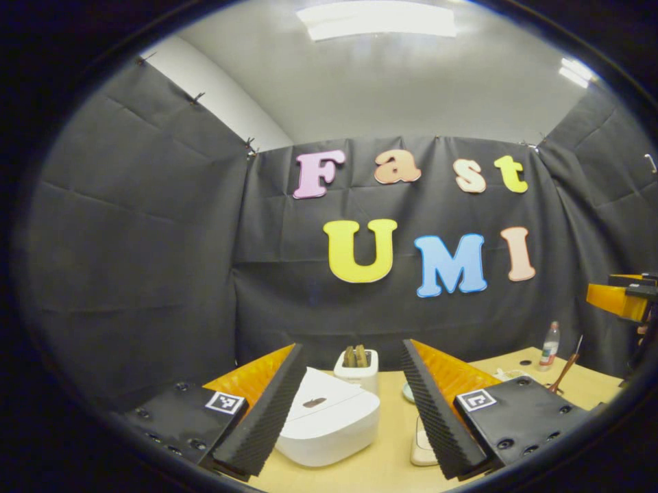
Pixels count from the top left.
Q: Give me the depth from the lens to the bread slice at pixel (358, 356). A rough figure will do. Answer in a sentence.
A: I'd say 64 centimetres.
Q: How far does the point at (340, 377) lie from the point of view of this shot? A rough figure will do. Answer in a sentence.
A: The depth is 54 centimetres.
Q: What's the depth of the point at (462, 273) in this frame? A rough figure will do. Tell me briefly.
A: 90 centimetres or so.
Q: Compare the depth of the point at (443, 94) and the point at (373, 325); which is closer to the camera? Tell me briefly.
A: the point at (373, 325)
